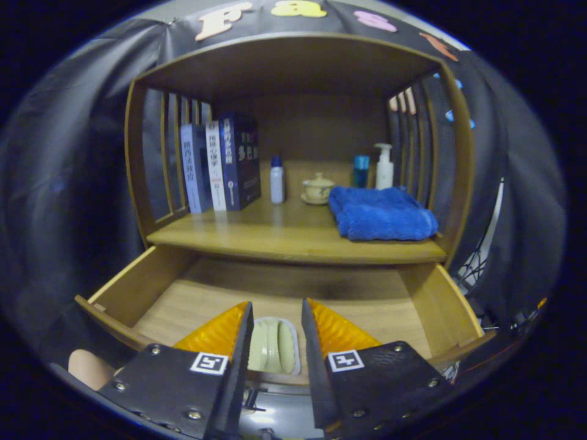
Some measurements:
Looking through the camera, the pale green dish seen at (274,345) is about 22 cm away.
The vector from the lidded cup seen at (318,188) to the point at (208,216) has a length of 26 cm.
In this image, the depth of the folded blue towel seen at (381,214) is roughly 29 cm.
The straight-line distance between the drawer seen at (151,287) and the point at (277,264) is 28 cm.
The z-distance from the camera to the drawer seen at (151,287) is 28 cm.
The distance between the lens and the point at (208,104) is 48 cm.
